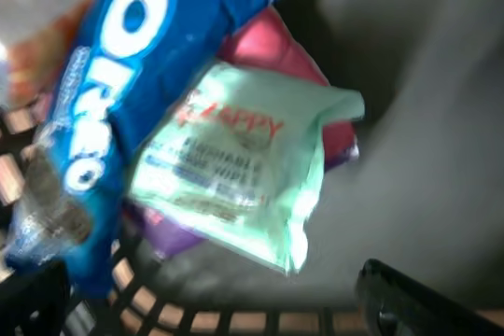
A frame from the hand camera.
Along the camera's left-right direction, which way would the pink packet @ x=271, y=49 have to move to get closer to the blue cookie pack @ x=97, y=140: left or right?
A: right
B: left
B: left
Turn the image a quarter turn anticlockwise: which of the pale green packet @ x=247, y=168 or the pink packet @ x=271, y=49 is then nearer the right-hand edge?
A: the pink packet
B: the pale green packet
B: the pale green packet
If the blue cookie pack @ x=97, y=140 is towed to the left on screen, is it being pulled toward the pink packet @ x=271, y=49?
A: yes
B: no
B: no
